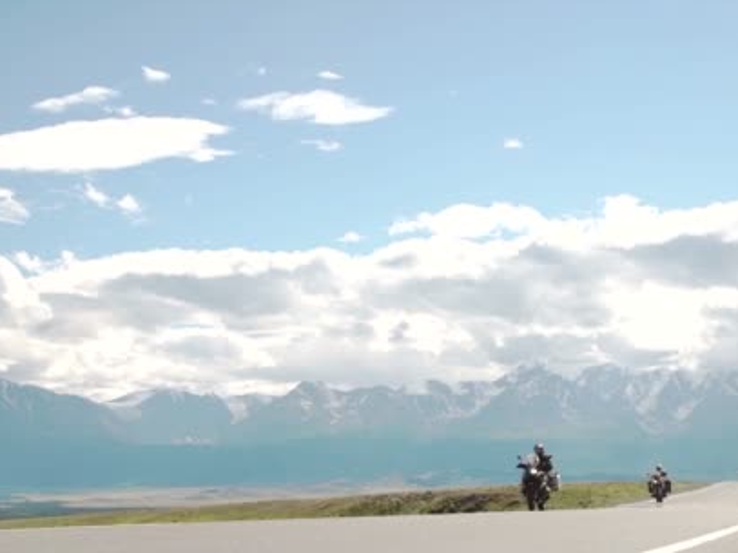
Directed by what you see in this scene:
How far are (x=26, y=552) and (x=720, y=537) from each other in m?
13.4

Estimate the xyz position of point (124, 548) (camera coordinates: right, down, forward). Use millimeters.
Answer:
(-3036, 3374, 13556)

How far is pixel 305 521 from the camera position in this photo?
867 inches

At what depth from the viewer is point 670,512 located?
34786 mm

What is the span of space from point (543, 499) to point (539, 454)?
1762 millimetres

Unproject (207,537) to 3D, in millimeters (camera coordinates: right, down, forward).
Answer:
(-2353, 3808, 15931)

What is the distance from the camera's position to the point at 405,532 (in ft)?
60.1

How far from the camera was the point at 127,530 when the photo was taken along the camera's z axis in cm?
1746

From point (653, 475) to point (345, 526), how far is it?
44.1 meters

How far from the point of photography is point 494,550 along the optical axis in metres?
15.0

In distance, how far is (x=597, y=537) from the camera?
1889 cm

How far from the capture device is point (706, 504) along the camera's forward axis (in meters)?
47.8

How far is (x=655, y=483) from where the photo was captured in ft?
196

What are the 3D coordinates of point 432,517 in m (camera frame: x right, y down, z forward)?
(1.39, 5.30, 23.96)

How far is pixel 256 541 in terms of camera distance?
15.4 metres

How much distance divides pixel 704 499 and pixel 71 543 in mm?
51967

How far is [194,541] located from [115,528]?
3.69m
